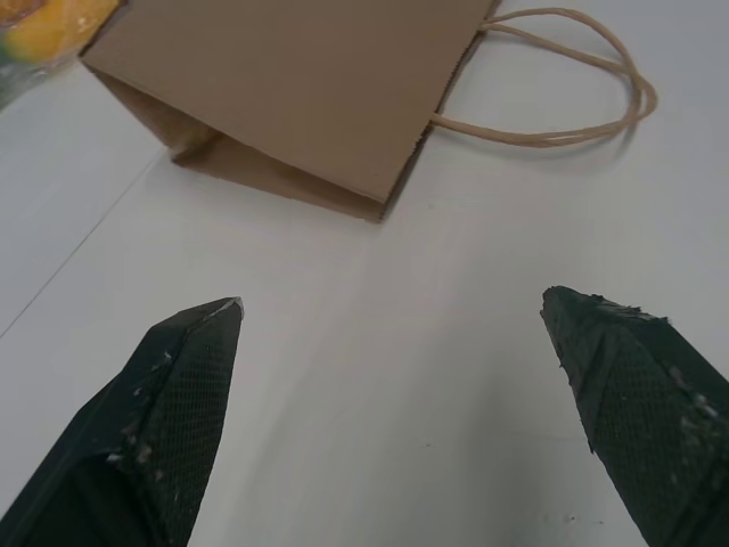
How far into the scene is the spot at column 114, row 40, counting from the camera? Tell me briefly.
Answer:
The camera is 8 inches from the spot at column 114, row 40.
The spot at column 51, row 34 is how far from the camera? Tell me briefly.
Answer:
About 14 inches from the camera.
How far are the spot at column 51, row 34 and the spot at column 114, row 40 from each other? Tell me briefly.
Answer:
Approximately 9 inches.
